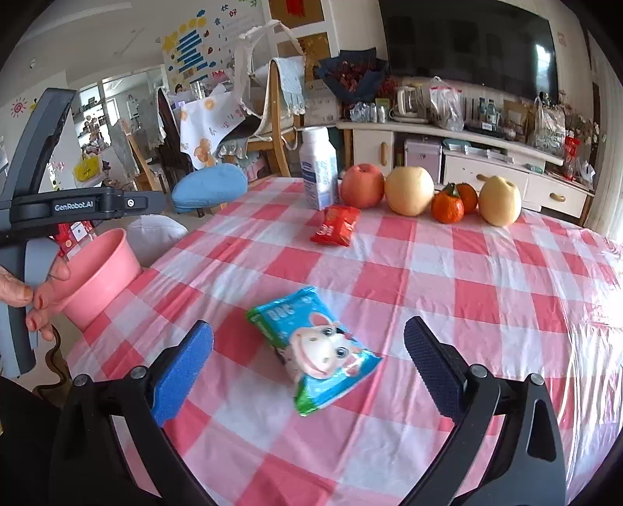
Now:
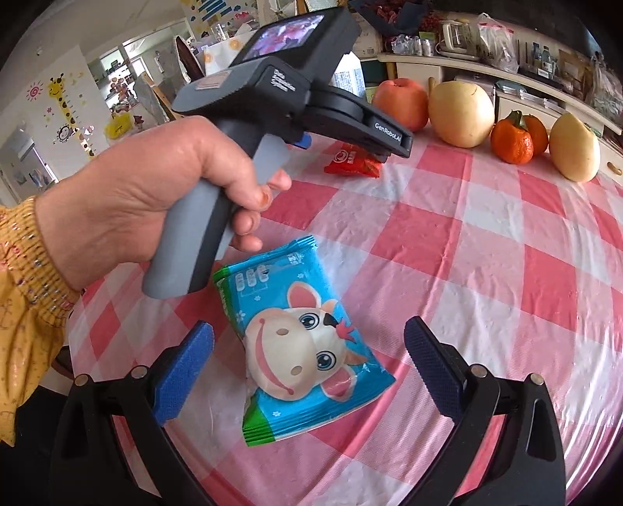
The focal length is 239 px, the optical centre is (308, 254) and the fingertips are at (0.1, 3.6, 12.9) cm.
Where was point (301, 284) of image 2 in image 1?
[316, 313]
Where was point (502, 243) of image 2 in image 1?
[438, 280]
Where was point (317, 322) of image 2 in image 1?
[332, 332]
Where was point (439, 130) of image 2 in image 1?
[392, 204]
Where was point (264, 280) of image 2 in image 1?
[291, 313]
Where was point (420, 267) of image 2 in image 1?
[385, 301]
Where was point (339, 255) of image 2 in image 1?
[331, 298]
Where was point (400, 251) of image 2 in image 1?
[370, 292]
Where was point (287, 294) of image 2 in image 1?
[309, 319]
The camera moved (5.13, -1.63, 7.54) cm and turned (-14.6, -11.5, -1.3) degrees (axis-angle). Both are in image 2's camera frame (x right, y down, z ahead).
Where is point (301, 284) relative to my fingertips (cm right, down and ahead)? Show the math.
In image 1: (316, 313)
Lens distortion: small
With the camera's turn undone = (316, 313) rotated by (14.6, 11.5, 1.3) degrees = (364, 252)
Parallax in x = 364 - 301 = 63 px
Pixels from centre = 364 - 308 = 56 px
Depth = (focal length · move right - pixels from centre · move ahead) / parallax = (239 · 5.13 - 56 · 7.54) / 63 = (1226.07 - 422.24) / 63 = 803.83 / 63 = 12.8 cm
Right of the camera = (x - centre x) · depth / focal length = (301 - 308) · 12.8 / 239 = -0.4 cm
Down from the camera = (y - centre y) · depth / focal length = (284 - 254) · 12.8 / 239 = 1.6 cm
Offset = (right, down, depth) - fingertips = (-0.4, 1.6, 12.8) - (0.1, 3.6, 12.9) = (-0.5, -2.0, -0.1) cm
Would the fingertips close on that exact spot? no
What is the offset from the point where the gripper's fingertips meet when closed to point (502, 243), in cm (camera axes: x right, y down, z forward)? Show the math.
In image 1: (438, 280)
Lens distortion: too large to triangulate
Depth ≈ 12.9 cm
Right of the camera ≈ 13.9 cm
Down from the camera ≈ -0.8 cm
Offset = (right, down, depth) - fingertips = (13.9, -0.8, 12.9) - (0.1, 3.6, 12.9) = (13.8, -4.4, 0.0) cm
Would the fingertips close on that exact spot? no
